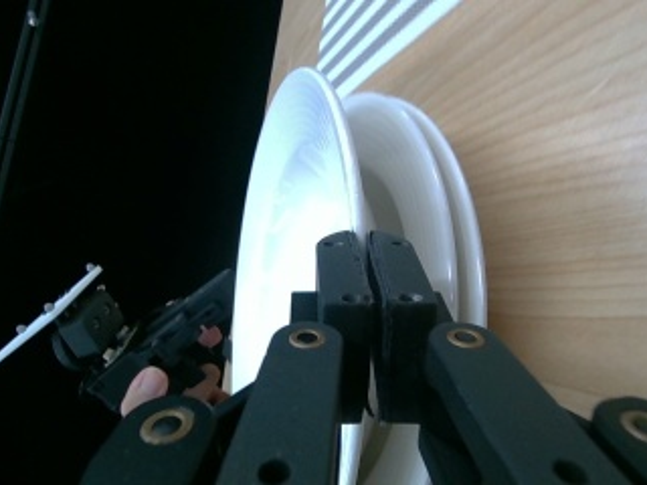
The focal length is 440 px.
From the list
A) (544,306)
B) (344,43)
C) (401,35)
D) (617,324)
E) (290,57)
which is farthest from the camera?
(290,57)

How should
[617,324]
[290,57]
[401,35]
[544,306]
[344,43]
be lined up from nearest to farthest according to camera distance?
[617,324]
[544,306]
[401,35]
[344,43]
[290,57]

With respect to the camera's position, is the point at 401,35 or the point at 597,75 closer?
the point at 597,75

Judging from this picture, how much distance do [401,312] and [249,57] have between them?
1.337m

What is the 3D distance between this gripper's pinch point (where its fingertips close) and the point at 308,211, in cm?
12.5

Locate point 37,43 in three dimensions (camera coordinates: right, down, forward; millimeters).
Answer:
(-665, -463, 1015)

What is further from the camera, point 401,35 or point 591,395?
point 401,35

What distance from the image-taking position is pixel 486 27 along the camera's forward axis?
0.620 feet

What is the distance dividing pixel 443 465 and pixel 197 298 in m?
0.268

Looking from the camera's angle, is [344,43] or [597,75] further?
[344,43]

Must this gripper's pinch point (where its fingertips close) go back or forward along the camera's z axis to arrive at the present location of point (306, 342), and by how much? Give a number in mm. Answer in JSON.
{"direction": "back", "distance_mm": 40}

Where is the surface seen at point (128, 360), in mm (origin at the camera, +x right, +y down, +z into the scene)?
(-131, 80, 296)

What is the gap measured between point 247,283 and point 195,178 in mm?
991

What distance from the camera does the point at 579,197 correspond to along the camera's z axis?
5.32 inches

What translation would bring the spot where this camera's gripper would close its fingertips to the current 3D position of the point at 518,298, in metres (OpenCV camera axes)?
(0.058, 0.013, 0.037)

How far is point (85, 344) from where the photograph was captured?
303 mm

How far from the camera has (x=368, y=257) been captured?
0.099 meters

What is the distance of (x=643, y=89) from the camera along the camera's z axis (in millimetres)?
122

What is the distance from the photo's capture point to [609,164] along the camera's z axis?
5.04 inches

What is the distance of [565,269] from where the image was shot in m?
0.136

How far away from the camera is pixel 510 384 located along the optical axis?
0.198 ft

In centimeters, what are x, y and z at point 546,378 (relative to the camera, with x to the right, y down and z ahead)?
(6.9, 4.2, 13.5)

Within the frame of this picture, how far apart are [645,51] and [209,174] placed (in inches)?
46.13

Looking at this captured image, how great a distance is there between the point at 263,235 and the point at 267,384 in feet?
0.684

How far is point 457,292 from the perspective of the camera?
0.355ft

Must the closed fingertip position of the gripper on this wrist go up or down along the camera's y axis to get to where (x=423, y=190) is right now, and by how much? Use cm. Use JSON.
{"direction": "up", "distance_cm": 2.1}

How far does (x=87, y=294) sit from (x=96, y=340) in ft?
0.135
